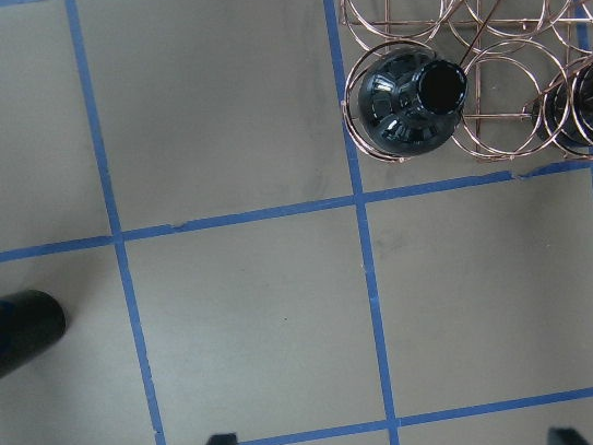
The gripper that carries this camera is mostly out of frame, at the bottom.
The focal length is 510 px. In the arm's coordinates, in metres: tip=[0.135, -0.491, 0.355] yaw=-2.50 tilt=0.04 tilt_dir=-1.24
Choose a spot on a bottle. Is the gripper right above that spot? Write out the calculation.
Bottle: at (391, 93)
Spot straight below the gripper: (360, 286)
Gap right in the image ≈ 0.019 m
Gap up in the image ≈ 0.148 m
Image right, in the arm's axes = (cos(yaw), sin(yaw)) = (cos(-2.50), sin(-2.50)) = (-0.801, -0.598)
Image up, in the arm's axes = (-sin(yaw), cos(yaw)) = (0.598, -0.801)
Move = gap right * image right + gap up * image up = 0.019 * (-0.801, -0.598) + 0.148 * (0.598, -0.801) = (0.073, -0.130) m
Goal = tip + move = (0.135, -0.491) + (0.073, -0.130) = (0.208, -0.621) m
Distance to move = sqrt(0.073^2 + (-0.130)^2) = 0.149 m
Lined up (within 0.02 m)? 0.149 >= 0.02, so no
